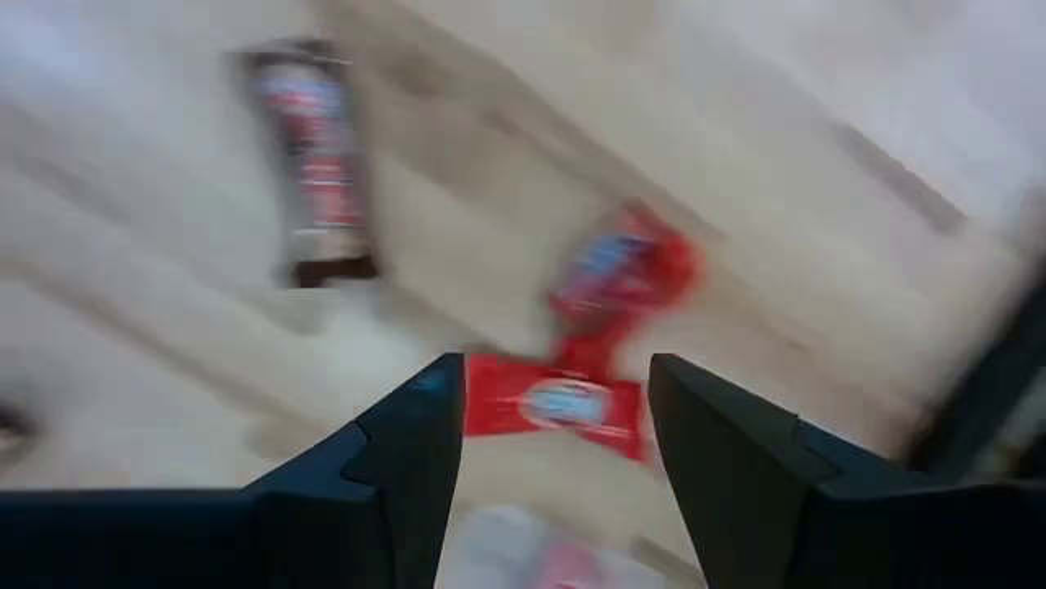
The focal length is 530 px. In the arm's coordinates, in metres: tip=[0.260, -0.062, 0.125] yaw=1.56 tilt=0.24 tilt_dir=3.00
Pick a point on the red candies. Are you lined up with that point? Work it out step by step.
Red candies: pixel (556, 401)
Where the gripper would land: (536, 300)
Offset right in the image ≈ 0.008 m
Offset up in the image ≈ -0.043 m
Image right, in the arm's axes = (cos(yaw), sin(yaw)) = (cos(1.56), sin(1.56)) = (0.011, 1.000)
Image up, in the arm's axes = (-sin(yaw), cos(yaw)) = (-1.000, 0.011)
Move = offset right * image right + offset up * image up = 0.008 * (0.011, 1.000) + (-0.043) * (-1.000, 0.011) = (0.043, 0.008) m
Target = tip + move = (0.260, -0.062) + (0.043, 0.008) = (0.303, -0.054) m
Distance to move = sqrt(0.043^2 + 0.008^2) = 0.044 m
Lined up (within 0.02 m)? 0.044 >= 0.02, so no
